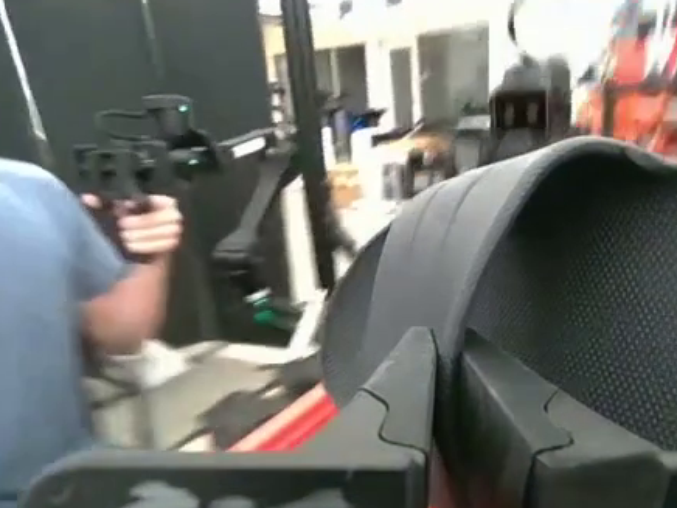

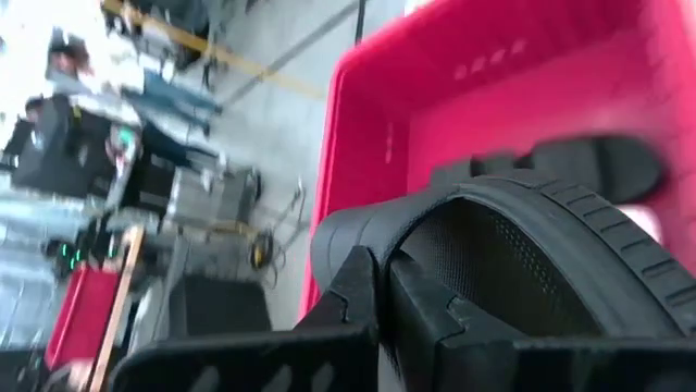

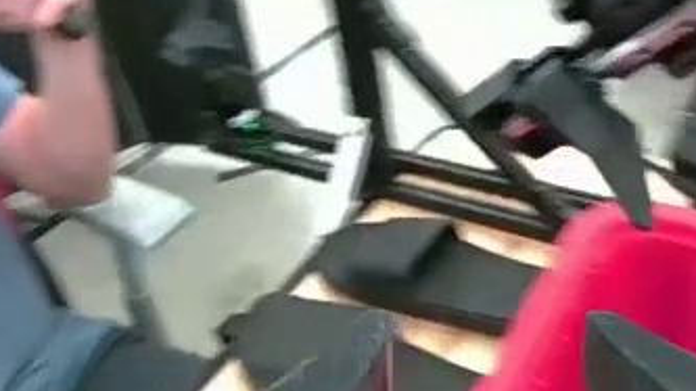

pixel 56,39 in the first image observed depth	198.9 cm.
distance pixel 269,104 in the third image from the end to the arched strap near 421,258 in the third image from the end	200.7 cm.
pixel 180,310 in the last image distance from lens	188.3 cm.
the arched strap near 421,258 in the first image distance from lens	12.2 cm.
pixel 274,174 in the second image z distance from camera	276.7 cm.
